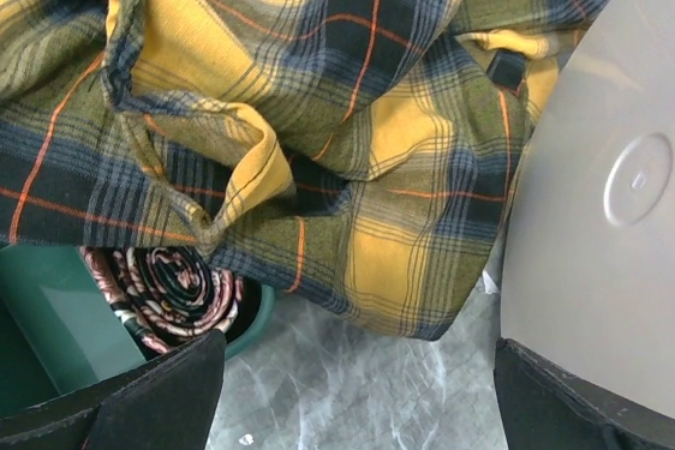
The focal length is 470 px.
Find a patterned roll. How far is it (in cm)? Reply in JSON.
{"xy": [162, 288], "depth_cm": 23.2}
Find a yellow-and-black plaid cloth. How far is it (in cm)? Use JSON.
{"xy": [354, 144], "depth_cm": 22.2}
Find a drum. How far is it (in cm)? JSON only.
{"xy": [643, 240], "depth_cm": 16.9}
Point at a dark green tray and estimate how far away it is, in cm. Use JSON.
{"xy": [66, 336], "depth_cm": 25.0}
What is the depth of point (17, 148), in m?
0.167
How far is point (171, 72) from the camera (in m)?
0.163
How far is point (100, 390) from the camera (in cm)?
9.6
